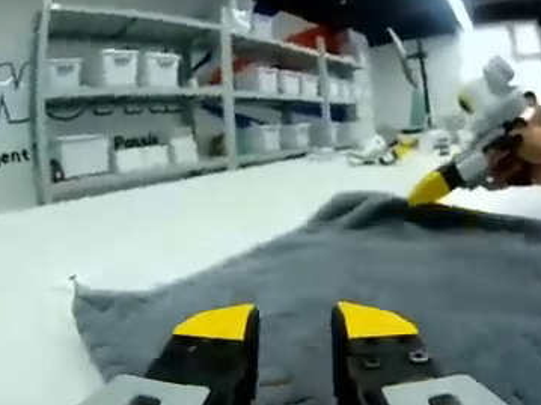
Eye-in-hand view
[INFO] 3D distance between the spot at pixel [409, 0] and the grey towel at [487, 279]: 529.8cm
[INFO] spatial distance the spot at pixel [458, 384] to the spot at pixel [229, 26]: 322.9cm
[INFO] the spot at pixel [478, 143] → the spot at pixel [385, 357] length: 31.1cm
[INFO] depth at the spot at pixel [458, 384]: 6.4cm
